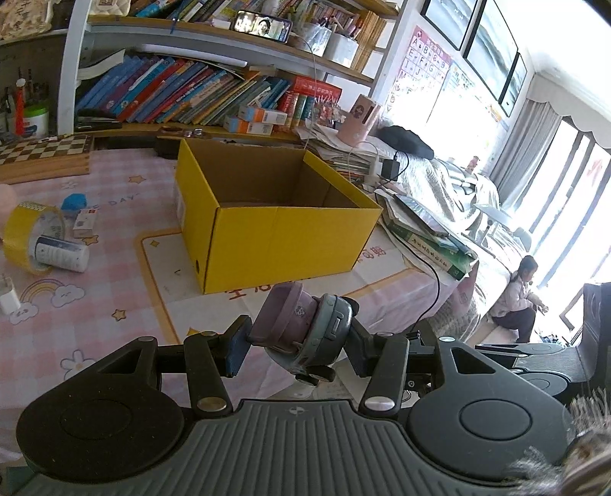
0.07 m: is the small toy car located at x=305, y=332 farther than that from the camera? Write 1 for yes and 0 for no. 1
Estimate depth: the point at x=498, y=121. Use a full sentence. Along the camera's viewing axis, the point at x=498, y=121 is 2.24 m out.
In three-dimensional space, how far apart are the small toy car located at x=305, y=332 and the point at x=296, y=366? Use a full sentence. Taking depth into account, the small toy car located at x=305, y=332 and the point at x=296, y=366 are 0.02 m apart.
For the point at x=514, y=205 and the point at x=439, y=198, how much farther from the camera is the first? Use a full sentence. Relative to the camera, the point at x=514, y=205 is deeper than the point at x=439, y=198 by 1.32 m.
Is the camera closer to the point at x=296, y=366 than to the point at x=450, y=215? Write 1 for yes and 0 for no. 1
